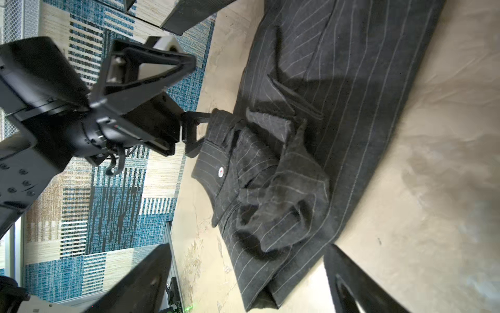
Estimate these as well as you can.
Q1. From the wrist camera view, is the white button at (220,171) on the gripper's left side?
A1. Yes.

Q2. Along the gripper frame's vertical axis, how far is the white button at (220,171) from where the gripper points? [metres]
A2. 0.029m down.

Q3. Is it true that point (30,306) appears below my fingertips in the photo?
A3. Yes.

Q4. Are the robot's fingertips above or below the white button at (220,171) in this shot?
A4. Below.

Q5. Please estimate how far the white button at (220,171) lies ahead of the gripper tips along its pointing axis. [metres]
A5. About 0.126m.

